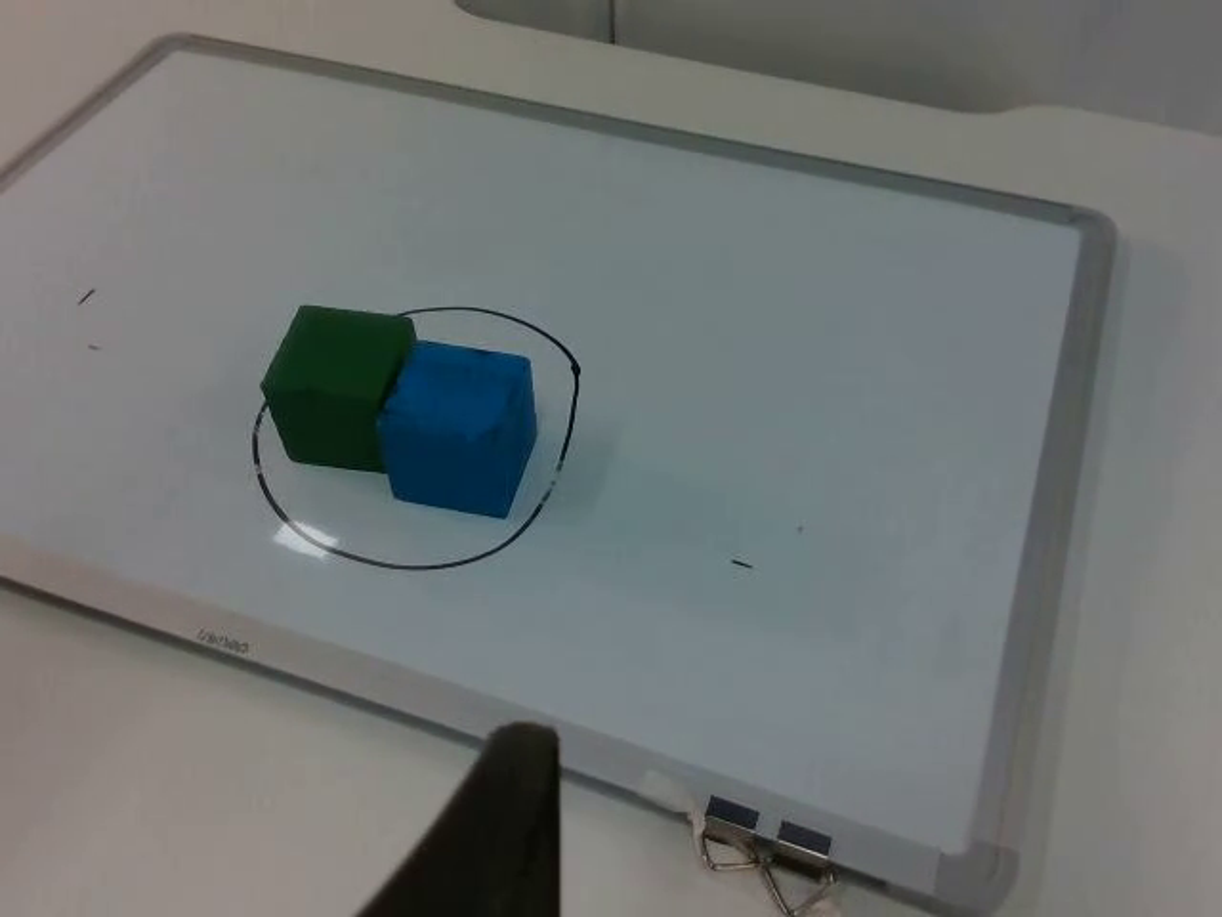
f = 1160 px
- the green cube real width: 2.1 inches
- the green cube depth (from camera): 18.3 inches
